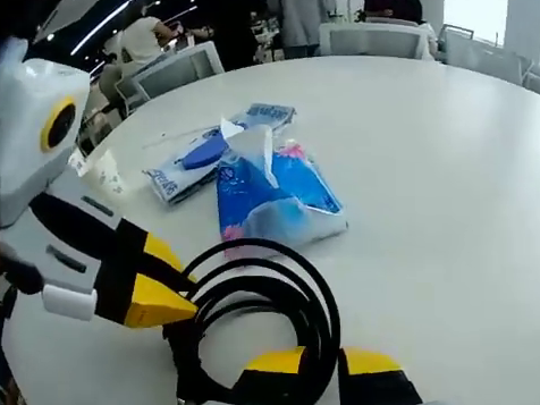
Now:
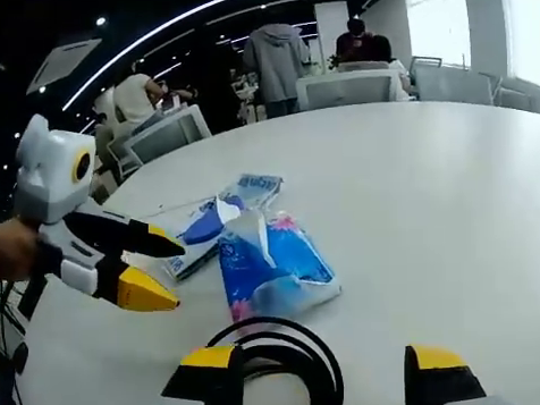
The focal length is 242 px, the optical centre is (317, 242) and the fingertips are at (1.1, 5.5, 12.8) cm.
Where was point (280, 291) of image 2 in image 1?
[280, 215]
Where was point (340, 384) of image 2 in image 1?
[337, 330]
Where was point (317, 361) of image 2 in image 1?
[313, 302]
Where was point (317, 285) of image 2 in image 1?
[322, 213]
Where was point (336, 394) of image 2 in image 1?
[331, 340]
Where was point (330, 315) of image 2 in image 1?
[332, 252]
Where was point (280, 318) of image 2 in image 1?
[278, 243]
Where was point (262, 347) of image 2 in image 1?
[251, 279]
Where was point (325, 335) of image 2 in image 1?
[325, 271]
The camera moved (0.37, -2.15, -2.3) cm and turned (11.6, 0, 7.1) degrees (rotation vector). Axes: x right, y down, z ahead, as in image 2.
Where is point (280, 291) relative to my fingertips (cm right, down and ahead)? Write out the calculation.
In image 1: (280, 215)
Lens distortion: too large to triangulate
Depth by eye ≈ 19.8 cm
Right of the camera = (x - centre x) · depth / focal length = (280 - 317) · 19.8 / 242 = -3.0 cm
Down from the camera = (y - centre y) · depth / focal length = (291 - 242) · 19.8 / 242 = 4.0 cm
From the fingertips = (right, down, depth) - fingertips = (-3.0, 4.0, 19.8) - (1.1, 5.5, 12.8) = (-4.1, -1.5, 7.0) cm
Would the fingertips close on that exact spot? no
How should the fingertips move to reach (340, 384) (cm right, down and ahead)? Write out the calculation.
In image 1: (337, 330)
Lens distortion: too large to triangulate
Depth by eye ≈ 15.9 cm
Right of the camera ≈ 1.7 cm
Down from the camera ≈ 10.7 cm
From the fingertips = (right, down, depth) - fingertips = (1.7, 10.7, 15.9) - (1.1, 5.5, 12.8) = (0.6, 5.2, 3.1) cm
Would the fingertips close on that exact spot? no
